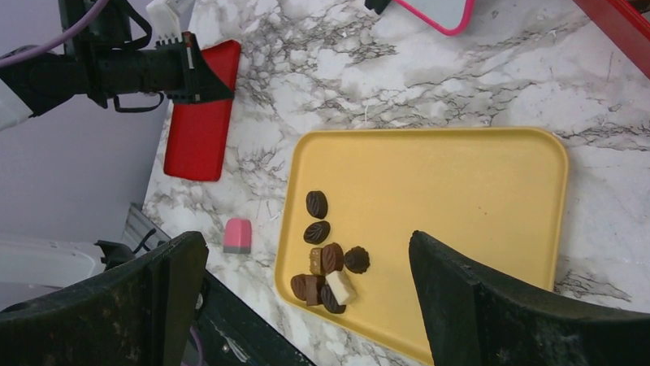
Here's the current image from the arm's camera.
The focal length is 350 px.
Input: As the camera sees it, are both 'the gripper isn't left of the marble at <346, 67>' and 'the marble at <346, 67> isn't right of the gripper' true?
Output: no
Input: If this picture were projected onto a translucent screen, which side would the tray at <466, 185> be on for someone watching from behind it: right or left?
Output: left
